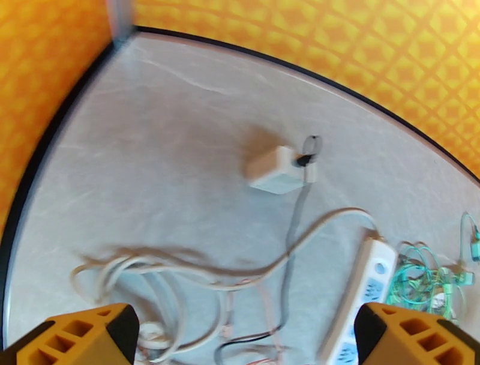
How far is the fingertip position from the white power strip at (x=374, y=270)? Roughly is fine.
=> 29 centimeters.
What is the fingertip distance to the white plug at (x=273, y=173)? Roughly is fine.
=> 20 centimeters.
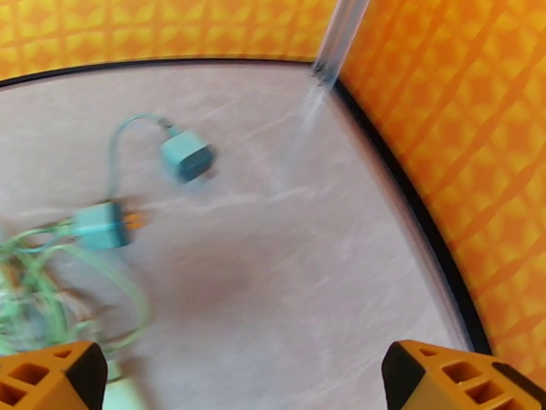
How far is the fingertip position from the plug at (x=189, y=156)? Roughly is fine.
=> 25 centimeters.
